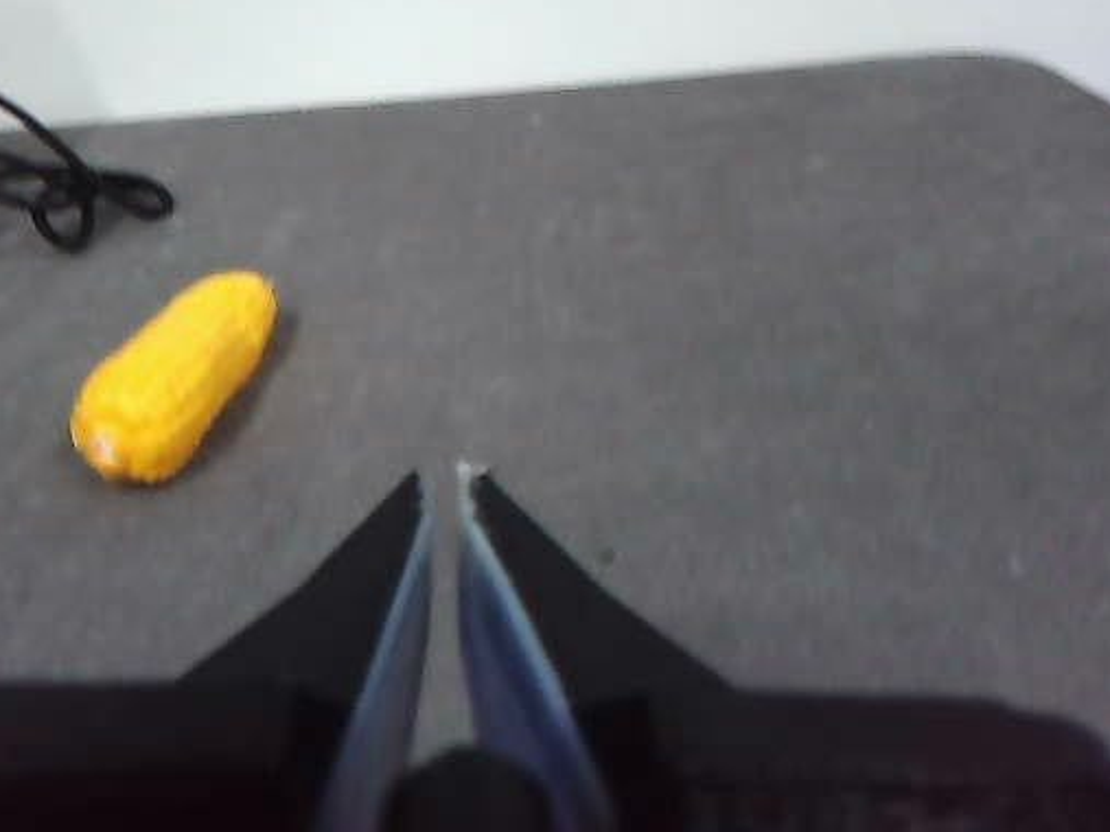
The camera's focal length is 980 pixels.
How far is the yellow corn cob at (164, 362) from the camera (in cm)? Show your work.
Actual size ≈ 4.3 cm
Edges: (132, 339), (222, 405)
Size in the image = √((222 − 132)² + (405 − 339)²) = 112 px
Distance = focal length × actual size ÷ size in the image = 980 × 4.3 ÷ 112 = 37.6 cm
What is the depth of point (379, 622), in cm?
8.8
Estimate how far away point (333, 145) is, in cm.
69.2
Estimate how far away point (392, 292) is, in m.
0.492
